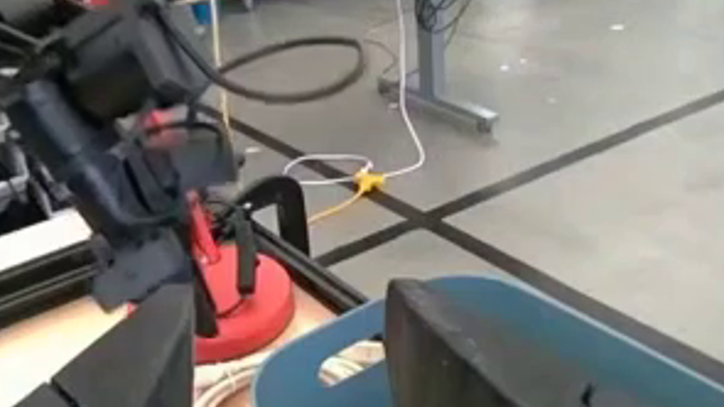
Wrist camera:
### Distance of point (239, 290) relative to point (423, 153), in m?
2.43

### If I drew a straight line from point (325, 128) to point (550, 185), how long would it be, in m?
0.97

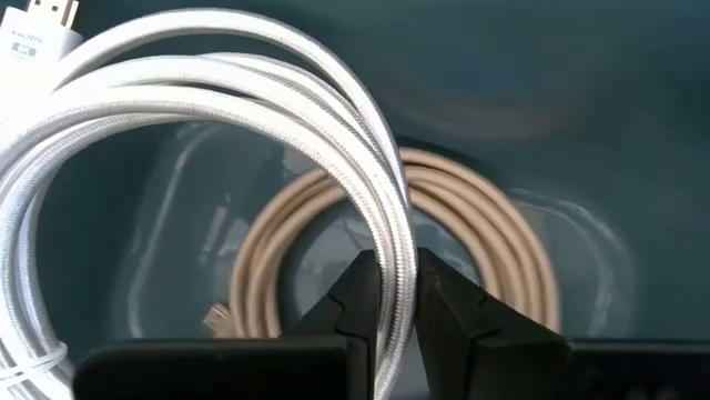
### Distance of point (110, 206) relative to point (648, 279), in m?
0.24

### If I drew a straight line from point (313, 230) to point (460, 175), how long would it be, in m?
0.07

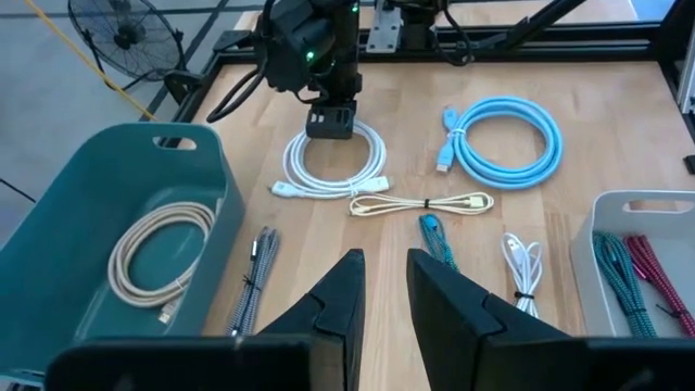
### Distance of point (470, 156) relative to point (302, 50), in m?
0.24

### If I drew a straight line from point (135, 241) to point (438, 251), how long would it be, in m?
0.38

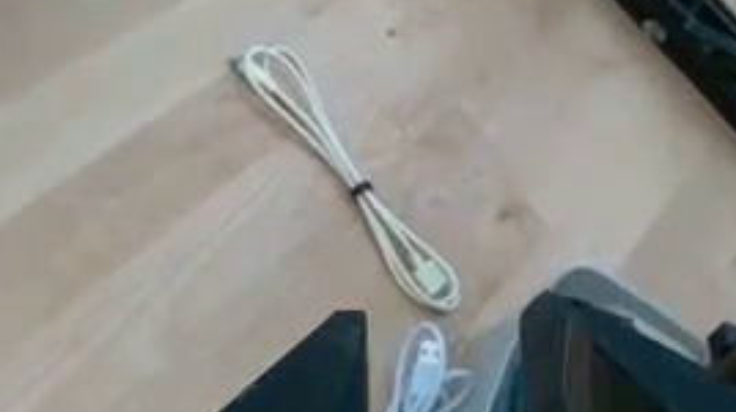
### Distance of point (413, 347) relative to point (174, 284), in m?
0.13

### If I drew a straight line from point (347, 45) to point (484, 37), how long would it be, in m?
0.10

